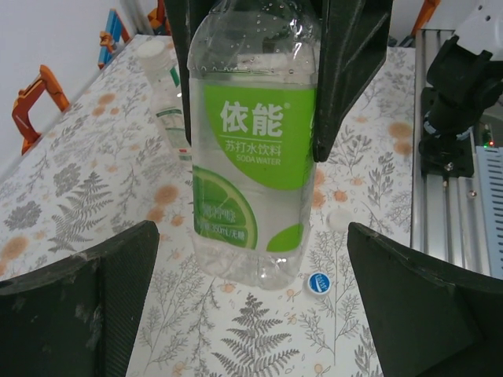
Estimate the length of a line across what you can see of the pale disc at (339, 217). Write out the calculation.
True size ~ 3.6 cm
Opposite edges: (334, 230), (344, 208)
Apparent size = sqrt((344 - 334)**2 + (230 - 208)**2) = 24 px
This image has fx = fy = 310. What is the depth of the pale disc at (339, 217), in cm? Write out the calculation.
Depth = focal length * true size / apparent size = 310 * 3.6 / 24 = 46.5 cm
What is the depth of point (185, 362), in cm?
36.0
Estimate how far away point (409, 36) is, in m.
0.70
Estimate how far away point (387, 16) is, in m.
0.14
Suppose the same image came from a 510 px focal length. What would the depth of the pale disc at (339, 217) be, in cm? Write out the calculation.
Depth = focal length * true size / apparent size = 510 * 3.6 / 24 = 76.5 cm
